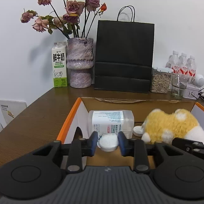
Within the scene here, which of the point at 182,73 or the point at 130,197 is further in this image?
the point at 182,73

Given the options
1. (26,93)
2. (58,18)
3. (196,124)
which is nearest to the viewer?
(196,124)

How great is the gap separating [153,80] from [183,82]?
175mm

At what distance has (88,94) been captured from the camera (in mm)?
501

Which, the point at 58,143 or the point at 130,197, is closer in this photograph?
the point at 130,197

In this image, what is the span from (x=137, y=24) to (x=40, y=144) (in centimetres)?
55.4

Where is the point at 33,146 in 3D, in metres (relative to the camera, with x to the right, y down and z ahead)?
(-0.154, 0.097, 0.213)

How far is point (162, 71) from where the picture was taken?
474 millimetres

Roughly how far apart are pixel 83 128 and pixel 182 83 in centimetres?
52.4

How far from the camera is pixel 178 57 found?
0.507 m

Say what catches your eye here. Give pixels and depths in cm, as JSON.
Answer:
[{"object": "white cap", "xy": [108, 142], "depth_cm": 13.0}, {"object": "orange-rimmed box", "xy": [68, 120], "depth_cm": 18.2}]

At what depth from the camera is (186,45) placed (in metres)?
0.487

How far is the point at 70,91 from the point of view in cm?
52.2

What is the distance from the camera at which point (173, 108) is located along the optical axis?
10.70 inches

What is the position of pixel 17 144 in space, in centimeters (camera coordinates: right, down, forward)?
(-20.4, 9.8, 21.1)

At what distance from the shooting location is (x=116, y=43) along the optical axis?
46.4 cm

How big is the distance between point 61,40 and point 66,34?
148 millimetres

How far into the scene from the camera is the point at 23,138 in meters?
0.234
